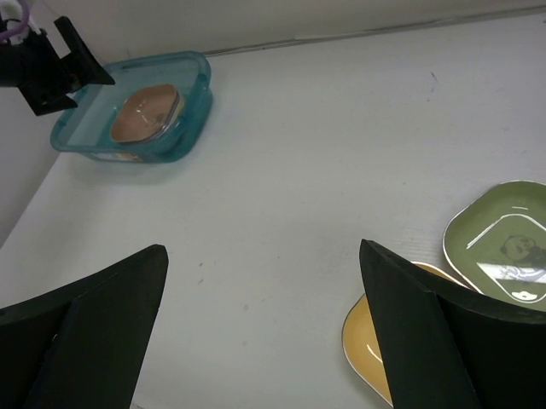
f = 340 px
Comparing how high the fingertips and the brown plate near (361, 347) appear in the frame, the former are higher.
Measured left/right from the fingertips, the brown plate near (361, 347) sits 102 millimeters right.
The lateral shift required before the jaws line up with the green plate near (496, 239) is 263 millimeters right.
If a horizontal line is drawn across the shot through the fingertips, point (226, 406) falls below it.
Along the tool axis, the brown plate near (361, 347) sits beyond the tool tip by 39 millimeters.
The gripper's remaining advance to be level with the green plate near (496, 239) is 138 millimeters.
